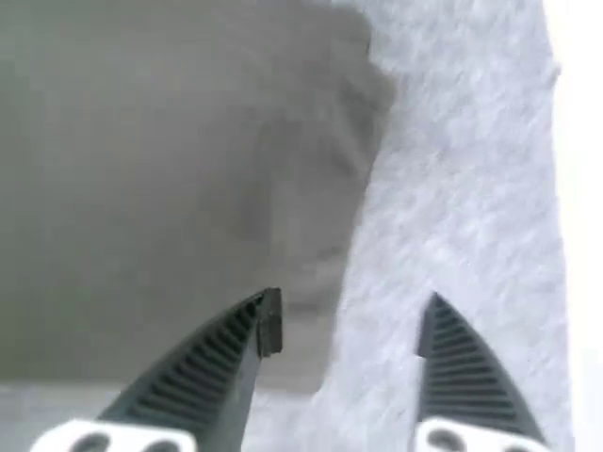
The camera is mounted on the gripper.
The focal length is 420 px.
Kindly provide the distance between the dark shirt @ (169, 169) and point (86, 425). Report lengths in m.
About 0.124 m
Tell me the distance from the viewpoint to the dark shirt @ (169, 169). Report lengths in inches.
About 7.1 in
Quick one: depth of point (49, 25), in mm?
About 162 mm
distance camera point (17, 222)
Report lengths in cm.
About 16.3 cm
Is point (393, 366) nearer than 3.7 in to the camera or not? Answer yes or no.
No
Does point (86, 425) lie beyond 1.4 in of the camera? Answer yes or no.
Yes
